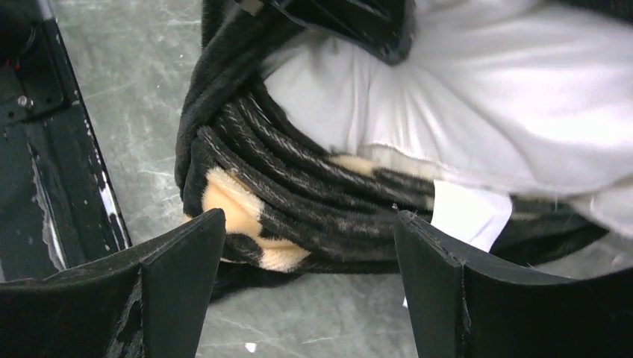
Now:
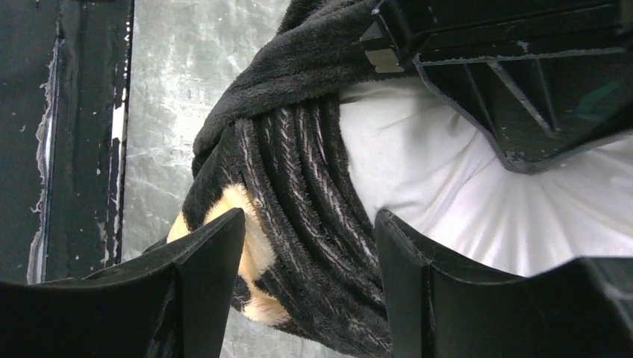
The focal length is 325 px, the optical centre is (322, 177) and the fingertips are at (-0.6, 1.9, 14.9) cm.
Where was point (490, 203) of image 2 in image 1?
[393, 94]
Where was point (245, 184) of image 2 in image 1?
[220, 165]
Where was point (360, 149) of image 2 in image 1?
[288, 99]
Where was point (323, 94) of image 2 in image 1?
[247, 77]
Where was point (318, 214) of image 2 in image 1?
[280, 158]
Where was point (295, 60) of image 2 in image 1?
[217, 63]
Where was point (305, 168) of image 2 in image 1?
[258, 133]
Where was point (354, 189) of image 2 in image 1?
[297, 128]
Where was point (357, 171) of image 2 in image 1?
[292, 115]
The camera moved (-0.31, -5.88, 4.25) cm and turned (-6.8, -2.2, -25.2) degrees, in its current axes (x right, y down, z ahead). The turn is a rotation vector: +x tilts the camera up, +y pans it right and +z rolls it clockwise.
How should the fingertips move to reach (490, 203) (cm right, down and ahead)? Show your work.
Match in image 1: (393, 94)
Lens distortion: small
Without the rotation = (393, 94) rotated by (6.8, 2.2, 25.2) degrees = (447, 95)
Parallax in y = 95 - 203 = -108 px
Pixels from centre = 95 - 177 = -82 px
Depth = (focal length × move down - pixels from centre × move ahead) / parallax = (325 × (-5.88) - (-82) × 4.25) / (-108) = (-1911 - (-348.5)) / (-108) = -1562.5 / (-108) = 14.5 cm
Right of the camera = (x - centre x) × depth / focal length = (490 - 322) × 14.5 / 325 = 7.5 cm
Down from the camera = (y - centre y) × depth / focal length = (203 - 177) × 14.5 / 325 = 1.2 cm
From the fingertips = (right, down, depth) - fingertips = (7.5, 1.2, 14.5) - (-0.6, 1.9, 14.9) = (8.1, -0.7, -0.4) cm
Would the fingertips close on that exact spot? no
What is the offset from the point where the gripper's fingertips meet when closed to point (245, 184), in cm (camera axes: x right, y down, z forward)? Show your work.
Match in image 1: (220, 165)
Lens distortion: small
Without the rotation = (220, 165) rotated by (6.8, 2.2, 25.2) degrees = (255, 87)
Parallax in y = 87 - 184 = -97 px
Pixels from centre = 87 - 177 = -90 px
Depth = (focal length × move down - pixels from centre × move ahead) / parallax = (325 × (-5.88) - (-90) × 4.25) / (-97) = (-1911 - (-382.5)) / (-97) = -1528.5 / (-97) = 15.8 cm
Right of the camera = (x - centre x) × depth / focal length = (245 - 322) × 15.8 / 325 = -3.7 cm
Down from the camera = (y - centre y) × depth / focal length = (184 - 177) × 15.8 / 325 = 0.3 cm
From the fingertips = (right, down, depth) - fingertips = (-3.7, 0.3, 15.8) - (-0.6, 1.9, 14.9) = (-3.1, -1.6, 0.9) cm
Would the fingertips close on that exact spot? no
